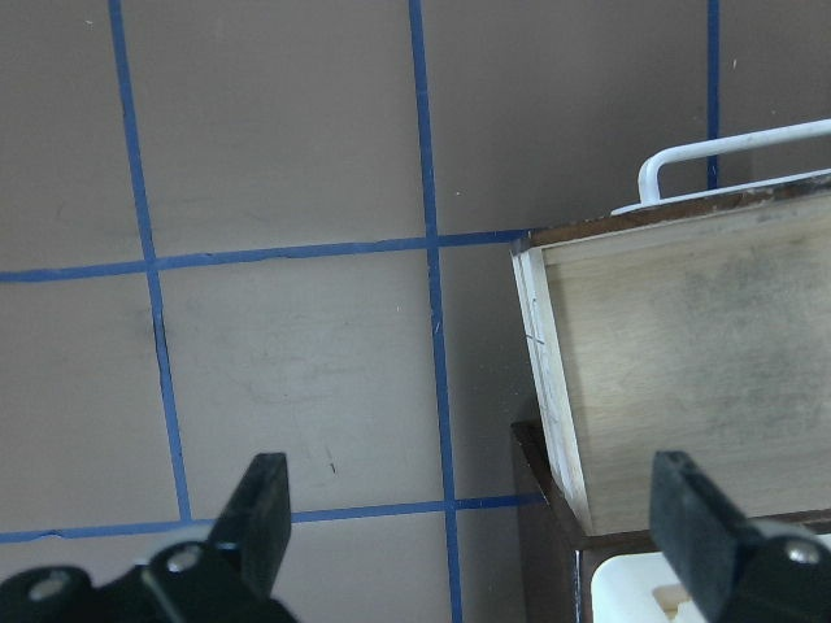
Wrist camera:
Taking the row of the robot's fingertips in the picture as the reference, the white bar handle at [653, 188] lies above it.
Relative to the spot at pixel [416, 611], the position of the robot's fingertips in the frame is higher.
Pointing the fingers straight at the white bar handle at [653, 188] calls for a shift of 12.1 cm to the right and 6.7 cm up.
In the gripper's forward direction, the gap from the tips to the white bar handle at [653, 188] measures 23.0 cm.
